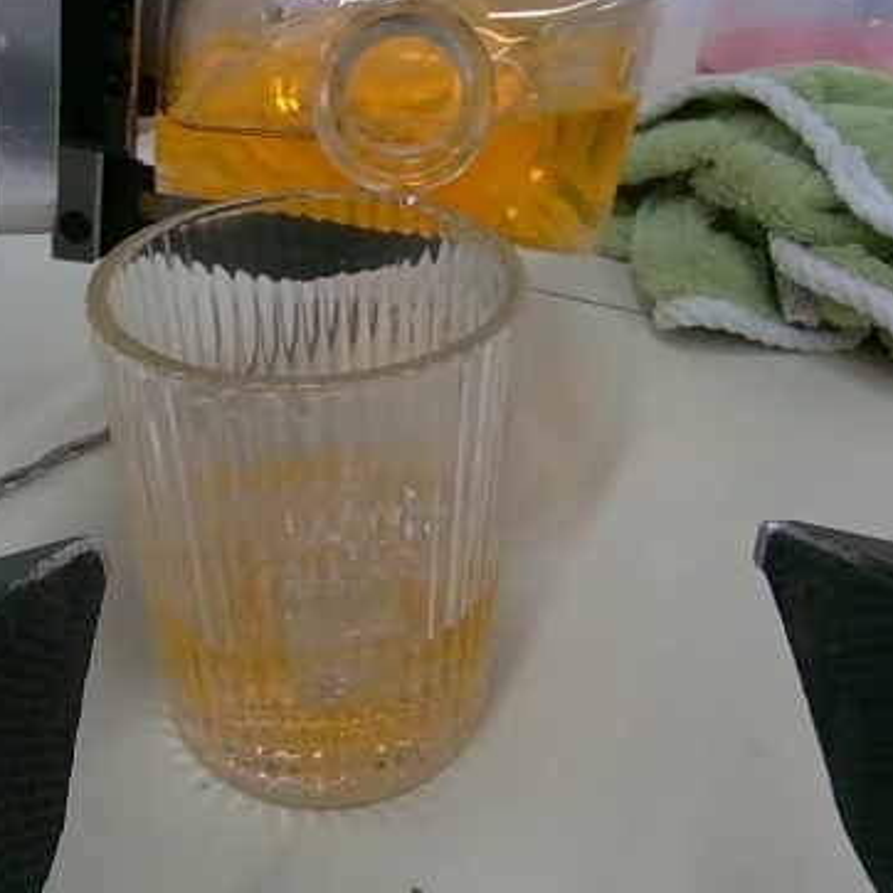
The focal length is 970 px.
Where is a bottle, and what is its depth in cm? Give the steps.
Pixel: (393, 55)
Opposite edges: (166, 38), (634, 107)
Apparent size = sqrt((634 - 166)^2 + (107 - 38)^2) = 473 px
Real size ≈ 8.3 cm
Depth = focal length * real size / apparent size = 970 * 8.3 / 473 = 17.0 cm
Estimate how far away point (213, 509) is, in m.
0.140
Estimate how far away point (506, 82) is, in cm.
16.2
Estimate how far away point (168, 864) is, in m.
0.171
